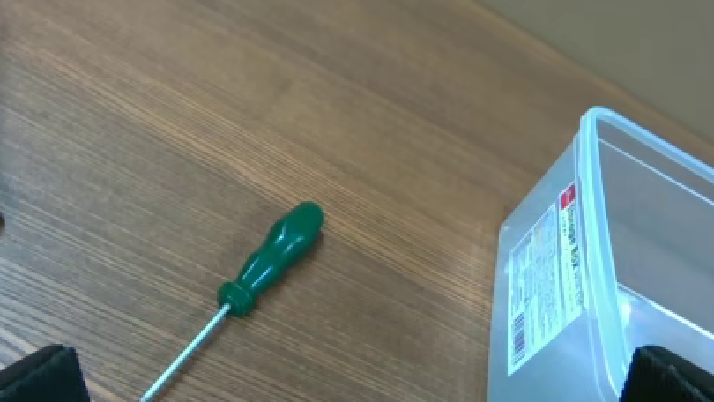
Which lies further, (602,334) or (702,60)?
(702,60)

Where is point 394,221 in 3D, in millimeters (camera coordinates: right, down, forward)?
(21, 11, 332)

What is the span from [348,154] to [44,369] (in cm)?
27.4

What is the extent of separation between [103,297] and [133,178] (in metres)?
0.064

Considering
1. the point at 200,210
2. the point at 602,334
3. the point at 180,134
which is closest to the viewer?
the point at 602,334

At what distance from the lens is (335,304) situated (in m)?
0.280

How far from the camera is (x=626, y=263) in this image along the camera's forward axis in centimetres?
37.6

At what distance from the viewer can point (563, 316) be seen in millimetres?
239

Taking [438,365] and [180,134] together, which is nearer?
[438,365]

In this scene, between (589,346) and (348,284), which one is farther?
(348,284)

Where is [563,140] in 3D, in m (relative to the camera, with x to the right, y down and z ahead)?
(0.174, -0.052, 0.481)

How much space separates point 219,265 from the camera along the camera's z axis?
265mm

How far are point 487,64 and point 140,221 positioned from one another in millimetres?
353

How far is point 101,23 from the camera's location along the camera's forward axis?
0.331m

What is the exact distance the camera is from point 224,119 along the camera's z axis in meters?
0.326

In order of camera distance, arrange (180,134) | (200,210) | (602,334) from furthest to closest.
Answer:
(180,134) → (200,210) → (602,334)

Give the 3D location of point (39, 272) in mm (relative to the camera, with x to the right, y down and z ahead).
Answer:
(-126, 28, 229)

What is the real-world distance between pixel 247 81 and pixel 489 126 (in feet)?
0.634

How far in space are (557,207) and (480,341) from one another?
81 millimetres

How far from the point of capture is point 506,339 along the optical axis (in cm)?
28.7

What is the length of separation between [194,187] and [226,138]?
0.140 ft

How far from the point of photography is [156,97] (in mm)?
313

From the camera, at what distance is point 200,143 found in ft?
1.005
